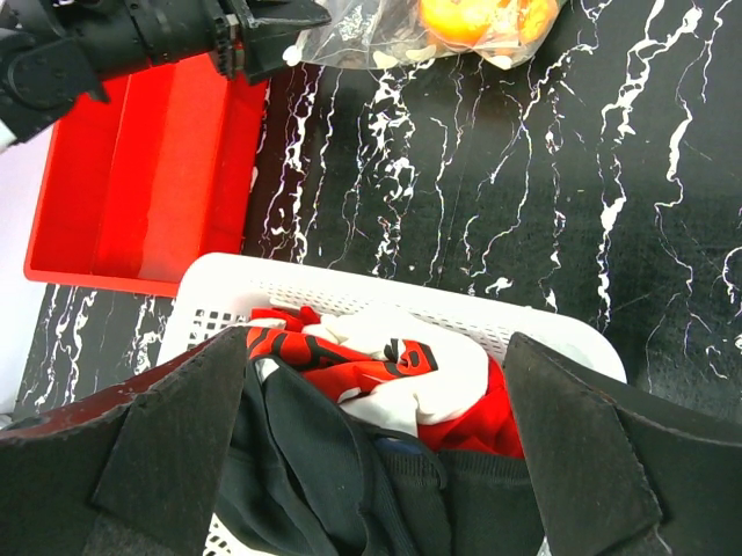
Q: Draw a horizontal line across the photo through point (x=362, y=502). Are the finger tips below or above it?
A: above
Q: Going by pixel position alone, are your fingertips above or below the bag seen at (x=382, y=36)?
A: below
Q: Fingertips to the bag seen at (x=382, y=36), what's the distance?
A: 0.346 m
